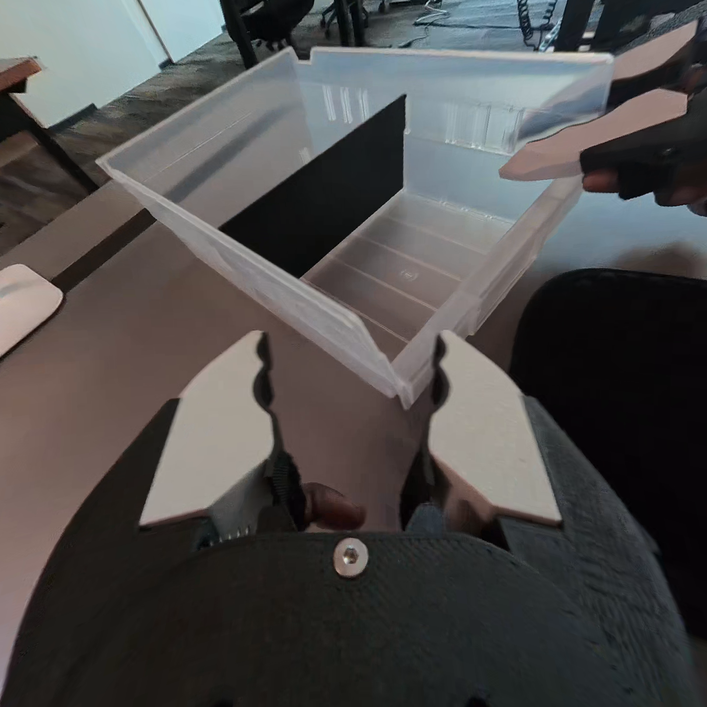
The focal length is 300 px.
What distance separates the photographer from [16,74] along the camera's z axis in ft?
3.28

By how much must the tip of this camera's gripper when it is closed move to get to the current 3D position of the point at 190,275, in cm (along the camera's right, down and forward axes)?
(-16.6, -7.0, 16.0)

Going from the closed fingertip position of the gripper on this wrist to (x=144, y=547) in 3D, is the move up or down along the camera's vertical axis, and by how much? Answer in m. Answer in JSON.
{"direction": "down", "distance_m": 0.045}

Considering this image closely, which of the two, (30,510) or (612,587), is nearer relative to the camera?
(612,587)

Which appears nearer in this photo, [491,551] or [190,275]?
[491,551]

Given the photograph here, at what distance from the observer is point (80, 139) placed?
290.3 cm

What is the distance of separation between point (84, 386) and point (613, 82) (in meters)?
0.43

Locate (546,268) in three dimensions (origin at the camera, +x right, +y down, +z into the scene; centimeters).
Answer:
(14.5, -6.4, 22.3)

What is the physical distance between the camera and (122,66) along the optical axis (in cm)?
329.5

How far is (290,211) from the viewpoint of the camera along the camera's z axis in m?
0.22

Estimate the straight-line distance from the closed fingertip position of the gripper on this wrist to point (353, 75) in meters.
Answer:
0.26

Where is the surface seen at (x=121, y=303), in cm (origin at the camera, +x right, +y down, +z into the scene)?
(-23.7, -5.0, 30.2)

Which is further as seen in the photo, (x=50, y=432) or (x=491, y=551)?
(x=50, y=432)

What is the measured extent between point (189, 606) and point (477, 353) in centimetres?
10.1

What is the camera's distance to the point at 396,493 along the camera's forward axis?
0.543 feet

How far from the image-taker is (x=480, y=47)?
7.022ft

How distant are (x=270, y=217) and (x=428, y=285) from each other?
12.8cm

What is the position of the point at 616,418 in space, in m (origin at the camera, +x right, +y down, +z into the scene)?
(0.128, 0.032, 0.144)

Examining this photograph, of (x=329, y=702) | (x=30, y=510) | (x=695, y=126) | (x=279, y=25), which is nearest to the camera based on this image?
(x=329, y=702)

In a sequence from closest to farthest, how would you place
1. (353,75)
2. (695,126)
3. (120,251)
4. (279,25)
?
(695,126), (353,75), (120,251), (279,25)

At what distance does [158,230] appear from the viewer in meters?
0.36

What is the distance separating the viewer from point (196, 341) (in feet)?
0.84

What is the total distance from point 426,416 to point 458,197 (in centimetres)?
20.6

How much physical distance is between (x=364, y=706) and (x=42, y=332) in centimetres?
42.1

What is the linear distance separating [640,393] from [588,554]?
139mm

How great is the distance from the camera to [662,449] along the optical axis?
134mm

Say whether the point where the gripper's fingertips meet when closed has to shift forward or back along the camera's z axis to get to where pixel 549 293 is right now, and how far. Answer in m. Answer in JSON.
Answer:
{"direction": "forward", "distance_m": 0.048}
